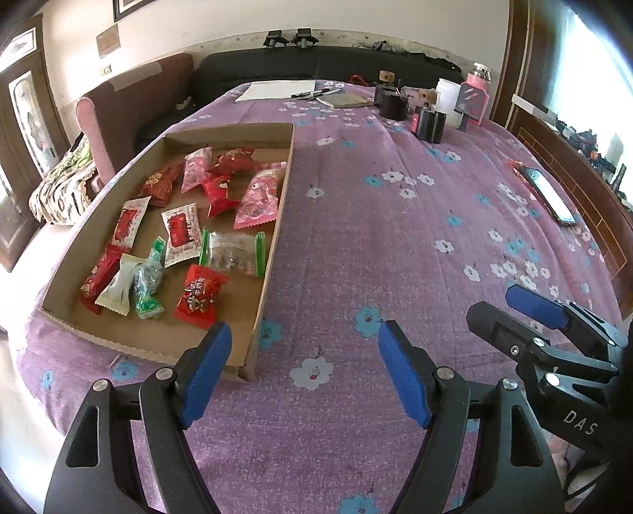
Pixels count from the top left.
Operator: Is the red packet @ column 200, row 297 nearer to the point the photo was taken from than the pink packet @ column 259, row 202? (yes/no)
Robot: Yes
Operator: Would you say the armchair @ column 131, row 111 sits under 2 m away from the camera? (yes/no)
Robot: Yes
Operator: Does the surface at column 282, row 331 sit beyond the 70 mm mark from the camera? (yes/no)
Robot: Yes
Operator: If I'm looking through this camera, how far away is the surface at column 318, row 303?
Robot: 17.1 cm
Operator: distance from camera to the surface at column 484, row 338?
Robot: 10.1 cm
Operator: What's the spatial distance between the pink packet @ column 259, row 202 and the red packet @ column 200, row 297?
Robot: 10.6 cm
